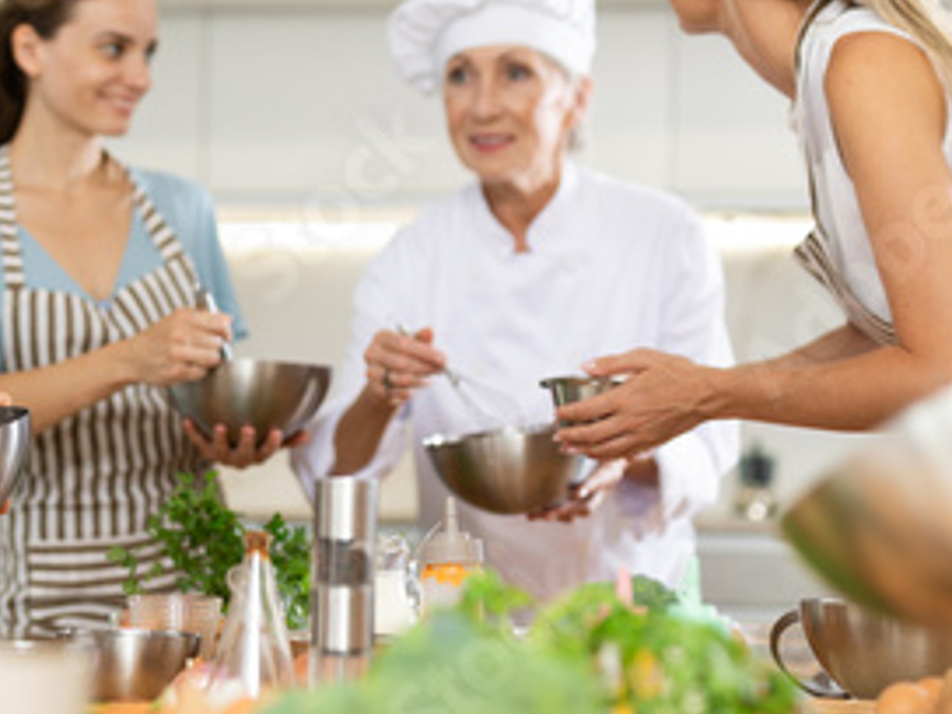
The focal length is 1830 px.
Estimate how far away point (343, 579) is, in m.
1.135
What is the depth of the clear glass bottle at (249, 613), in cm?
125.4
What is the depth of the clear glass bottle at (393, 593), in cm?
160.6
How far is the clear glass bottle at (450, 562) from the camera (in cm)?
175.5
